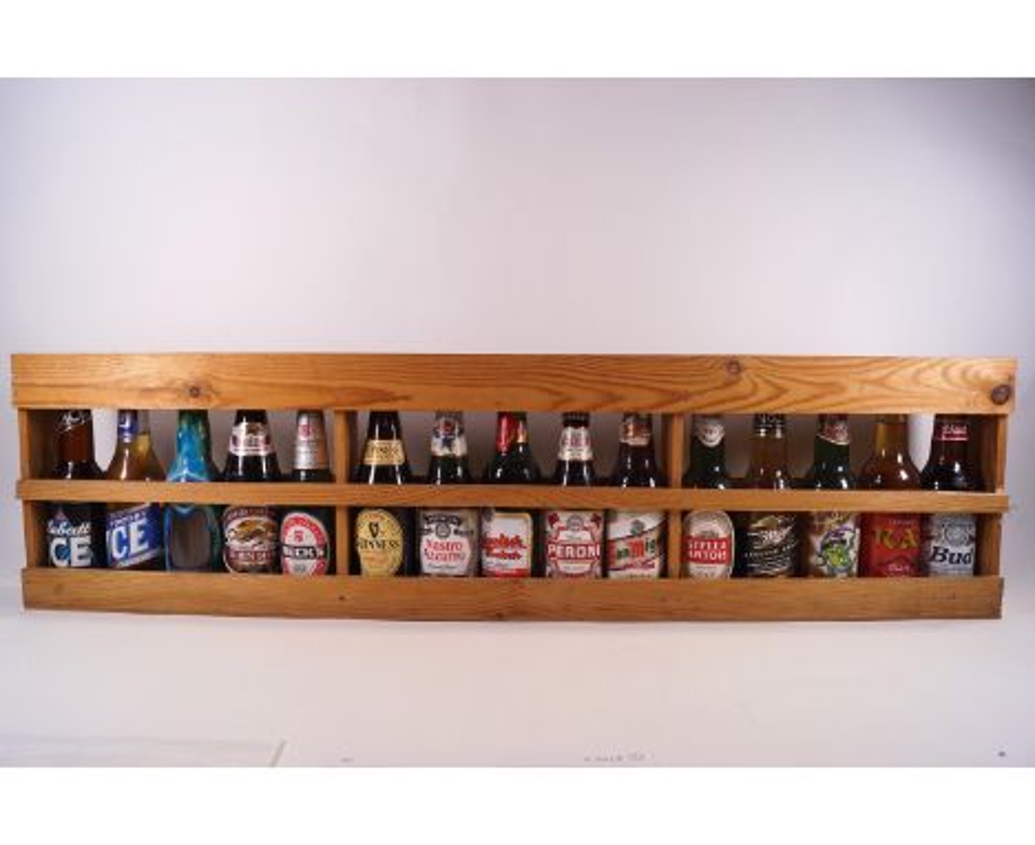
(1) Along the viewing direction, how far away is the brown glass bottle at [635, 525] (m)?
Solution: Around 1.275 m
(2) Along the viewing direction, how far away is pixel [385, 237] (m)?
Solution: Around 1.437 m
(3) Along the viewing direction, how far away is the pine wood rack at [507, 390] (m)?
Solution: Around 1.268 m
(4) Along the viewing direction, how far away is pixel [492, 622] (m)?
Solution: Around 1.275 m
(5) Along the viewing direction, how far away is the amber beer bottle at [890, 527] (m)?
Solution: Around 1.290 m
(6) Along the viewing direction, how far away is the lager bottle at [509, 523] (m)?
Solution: Around 1.274 m
